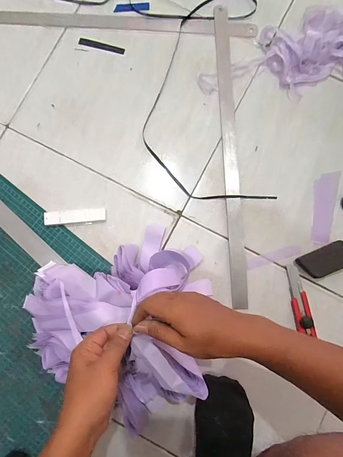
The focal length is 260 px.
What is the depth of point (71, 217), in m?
0.49
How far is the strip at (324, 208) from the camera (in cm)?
49.6
